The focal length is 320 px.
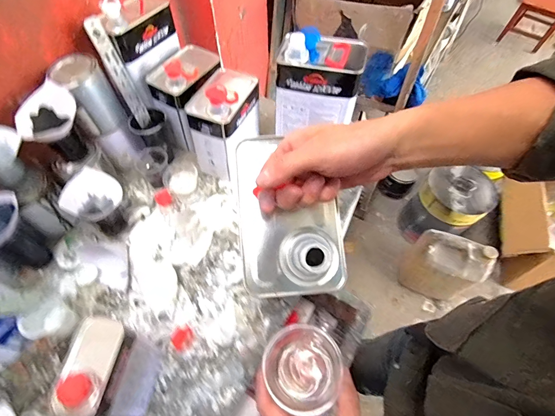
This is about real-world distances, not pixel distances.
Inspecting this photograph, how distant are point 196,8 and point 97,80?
372mm

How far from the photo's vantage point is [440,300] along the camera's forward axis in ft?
4.755

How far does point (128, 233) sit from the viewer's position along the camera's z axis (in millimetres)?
689

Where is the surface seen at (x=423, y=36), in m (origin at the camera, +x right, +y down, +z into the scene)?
(0.390, -0.466, 0.908)

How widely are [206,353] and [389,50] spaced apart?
95.5 cm

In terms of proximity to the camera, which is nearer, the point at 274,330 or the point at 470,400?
the point at 470,400

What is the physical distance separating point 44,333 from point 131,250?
20.5 cm

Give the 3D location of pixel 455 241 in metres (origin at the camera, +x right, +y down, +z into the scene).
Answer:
(0.632, 0.120, 1.216)

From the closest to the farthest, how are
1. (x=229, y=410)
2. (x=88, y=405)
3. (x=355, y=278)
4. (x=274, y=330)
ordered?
(x=88, y=405)
(x=229, y=410)
(x=274, y=330)
(x=355, y=278)

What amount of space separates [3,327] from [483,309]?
27.78 inches

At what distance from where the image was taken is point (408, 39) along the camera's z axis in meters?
0.961

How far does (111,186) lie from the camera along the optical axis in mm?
652

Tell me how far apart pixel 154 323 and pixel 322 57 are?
0.594m

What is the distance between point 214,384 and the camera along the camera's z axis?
0.530m

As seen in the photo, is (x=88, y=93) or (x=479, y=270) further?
(x=479, y=270)

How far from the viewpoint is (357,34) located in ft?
3.183

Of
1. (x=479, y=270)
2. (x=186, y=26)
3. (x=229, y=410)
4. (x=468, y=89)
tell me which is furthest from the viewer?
(x=468, y=89)

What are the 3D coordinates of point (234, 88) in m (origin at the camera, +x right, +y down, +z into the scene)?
(-0.095, -0.256, 0.675)

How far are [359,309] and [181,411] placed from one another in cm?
38.4

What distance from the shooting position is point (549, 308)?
28.3 cm

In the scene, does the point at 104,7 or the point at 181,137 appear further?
the point at 181,137

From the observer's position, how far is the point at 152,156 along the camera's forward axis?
0.775 metres

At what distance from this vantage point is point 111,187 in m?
0.652
